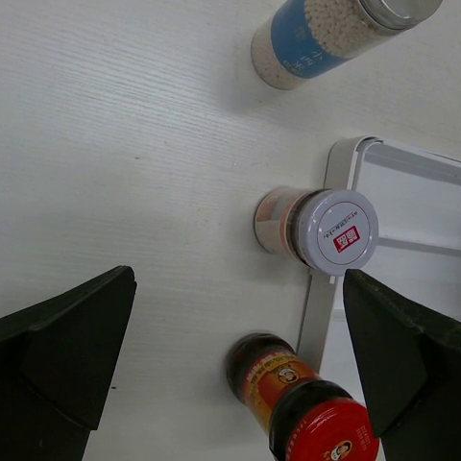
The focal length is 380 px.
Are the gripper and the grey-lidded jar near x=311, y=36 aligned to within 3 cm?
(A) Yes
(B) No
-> B
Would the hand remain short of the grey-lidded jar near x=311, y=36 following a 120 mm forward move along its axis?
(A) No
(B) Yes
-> B
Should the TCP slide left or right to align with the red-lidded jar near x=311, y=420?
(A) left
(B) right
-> B
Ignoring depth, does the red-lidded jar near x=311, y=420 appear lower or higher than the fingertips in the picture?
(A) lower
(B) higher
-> A
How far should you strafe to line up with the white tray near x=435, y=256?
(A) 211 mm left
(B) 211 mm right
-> B
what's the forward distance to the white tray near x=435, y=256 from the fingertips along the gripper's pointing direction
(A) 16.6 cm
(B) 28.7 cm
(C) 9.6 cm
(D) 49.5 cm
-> A
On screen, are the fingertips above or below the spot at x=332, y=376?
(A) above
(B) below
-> A
